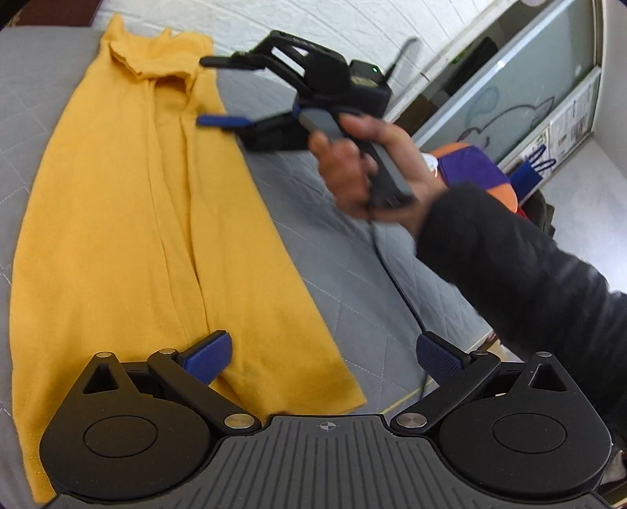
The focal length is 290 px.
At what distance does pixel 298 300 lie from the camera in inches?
7.49

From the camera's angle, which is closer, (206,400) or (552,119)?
(206,400)

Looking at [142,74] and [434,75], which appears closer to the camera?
[142,74]

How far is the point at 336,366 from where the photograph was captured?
6.86 inches

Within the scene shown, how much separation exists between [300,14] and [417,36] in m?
0.332

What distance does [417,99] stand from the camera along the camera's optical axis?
777 millimetres

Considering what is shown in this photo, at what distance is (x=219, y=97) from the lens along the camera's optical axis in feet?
1.065

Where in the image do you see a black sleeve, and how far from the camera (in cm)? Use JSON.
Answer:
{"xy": [528, 274], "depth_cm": 21.5}

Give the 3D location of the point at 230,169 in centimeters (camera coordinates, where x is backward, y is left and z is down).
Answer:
(-23.2, 8.2, -8.1)

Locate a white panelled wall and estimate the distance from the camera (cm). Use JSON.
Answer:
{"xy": [352, 23], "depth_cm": 48.8}

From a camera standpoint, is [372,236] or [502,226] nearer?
[502,226]

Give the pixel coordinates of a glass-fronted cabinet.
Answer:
[521,93]

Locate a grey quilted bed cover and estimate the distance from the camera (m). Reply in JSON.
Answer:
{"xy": [341, 269], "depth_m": 0.255}

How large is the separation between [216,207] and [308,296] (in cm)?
9.0

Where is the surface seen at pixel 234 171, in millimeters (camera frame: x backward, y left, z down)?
(-234, 78, -81)

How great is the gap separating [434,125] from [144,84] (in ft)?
2.971

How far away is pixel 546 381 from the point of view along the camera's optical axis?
0.072 m

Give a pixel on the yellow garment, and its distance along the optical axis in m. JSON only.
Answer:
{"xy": [156, 234], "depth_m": 0.150}

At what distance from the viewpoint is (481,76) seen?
724mm

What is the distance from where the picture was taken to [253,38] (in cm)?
44.2

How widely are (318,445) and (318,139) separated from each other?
229 millimetres

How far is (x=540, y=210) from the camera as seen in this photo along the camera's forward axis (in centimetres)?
145.3
